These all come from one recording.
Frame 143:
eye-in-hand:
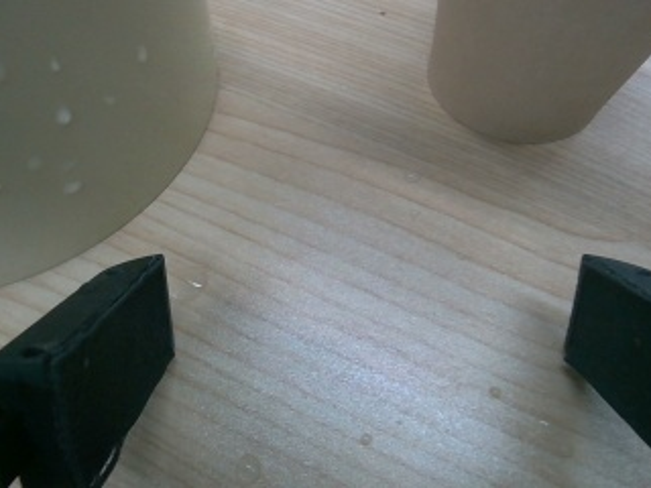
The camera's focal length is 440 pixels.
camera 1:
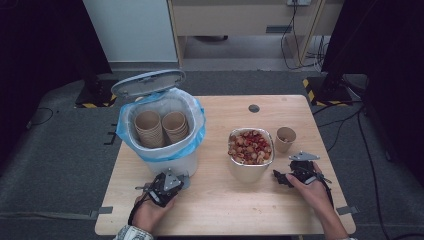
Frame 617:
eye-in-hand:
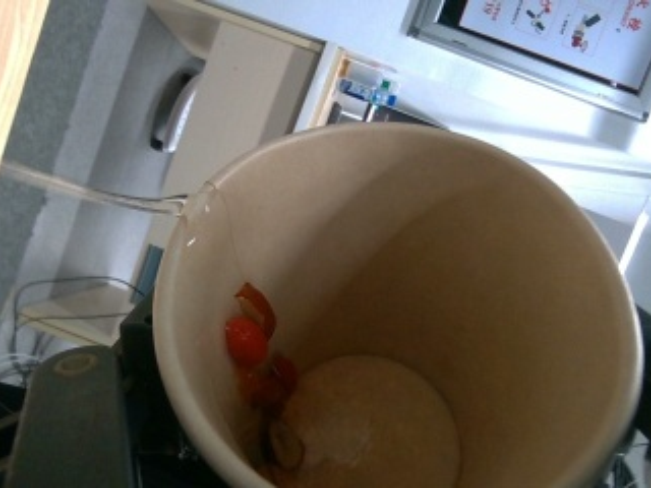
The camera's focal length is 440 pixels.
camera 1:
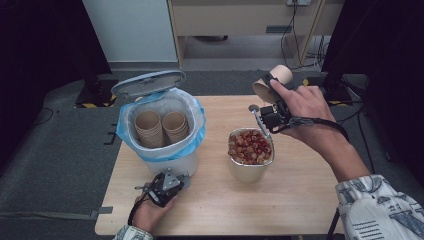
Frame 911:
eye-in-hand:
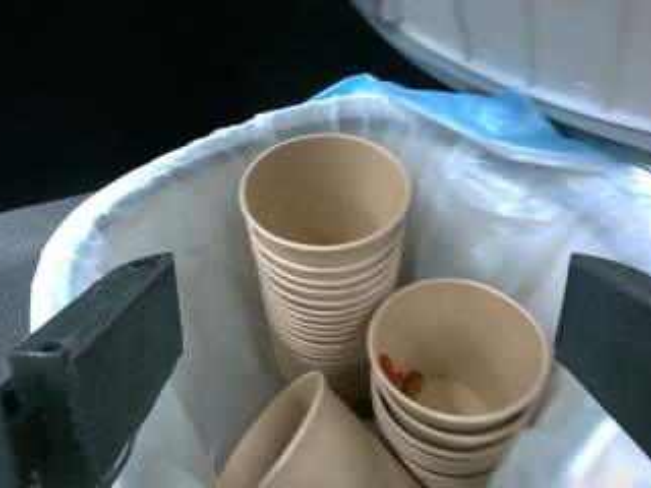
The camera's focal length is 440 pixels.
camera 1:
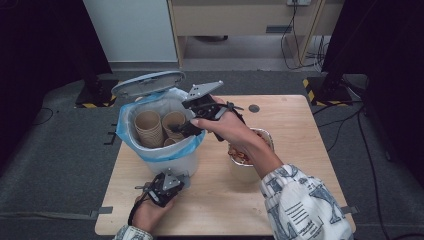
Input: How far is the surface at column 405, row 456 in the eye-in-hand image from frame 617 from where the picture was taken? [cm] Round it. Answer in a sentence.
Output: The distance between the lens and the surface at column 405, row 456 in the eye-in-hand image from frame 617 is 13 centimetres.
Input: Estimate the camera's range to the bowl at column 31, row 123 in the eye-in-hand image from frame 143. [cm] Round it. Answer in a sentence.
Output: Relative to the camera, the bowl at column 31, row 123 in the eye-in-hand image from frame 143 sits at a depth of 8 centimetres.
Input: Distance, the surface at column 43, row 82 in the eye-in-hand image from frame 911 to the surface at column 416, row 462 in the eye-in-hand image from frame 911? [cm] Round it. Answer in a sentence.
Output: The straight-line distance between the surface at column 43, row 82 in the eye-in-hand image from frame 911 and the surface at column 416, row 462 in the eye-in-hand image from frame 911 is 83 centimetres.
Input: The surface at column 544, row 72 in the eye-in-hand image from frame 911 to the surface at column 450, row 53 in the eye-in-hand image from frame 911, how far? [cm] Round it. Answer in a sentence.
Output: The distance separating the surface at column 544, row 72 in the eye-in-hand image from frame 911 and the surface at column 450, row 53 in the eye-in-hand image from frame 911 is roughly 5 centimetres.
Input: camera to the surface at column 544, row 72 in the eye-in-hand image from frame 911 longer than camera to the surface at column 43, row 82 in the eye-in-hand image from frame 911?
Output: No
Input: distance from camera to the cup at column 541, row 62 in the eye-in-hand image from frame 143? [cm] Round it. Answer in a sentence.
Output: The distance from the camera to the cup at column 541, row 62 in the eye-in-hand image from frame 143 is 10 centimetres.
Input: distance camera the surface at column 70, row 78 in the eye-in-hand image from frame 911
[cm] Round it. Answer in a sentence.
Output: The picture puts the surface at column 70, row 78 in the eye-in-hand image from frame 911 at a depth of 74 centimetres.
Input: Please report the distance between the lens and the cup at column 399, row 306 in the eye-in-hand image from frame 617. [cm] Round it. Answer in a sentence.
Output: Seen from the camera, the cup at column 399, row 306 in the eye-in-hand image from frame 617 lies at a depth of 14 centimetres.
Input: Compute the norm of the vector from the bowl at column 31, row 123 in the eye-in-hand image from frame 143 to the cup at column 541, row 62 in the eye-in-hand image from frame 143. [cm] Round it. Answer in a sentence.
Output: The bowl at column 31, row 123 in the eye-in-hand image from frame 143 and the cup at column 541, row 62 in the eye-in-hand image from frame 143 sit about 11 centimetres from each other.
